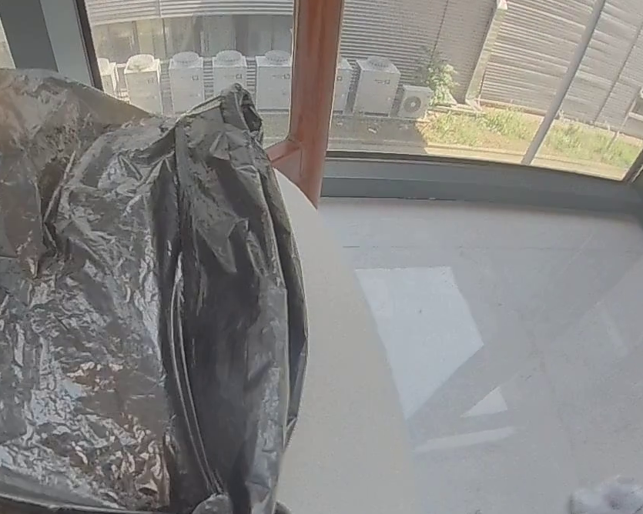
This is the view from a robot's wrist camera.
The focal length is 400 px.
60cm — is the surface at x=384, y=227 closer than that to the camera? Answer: No.
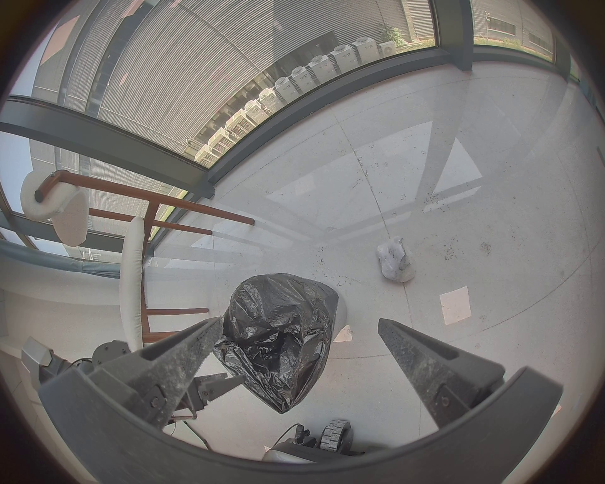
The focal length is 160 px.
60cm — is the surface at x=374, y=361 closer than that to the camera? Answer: Yes.
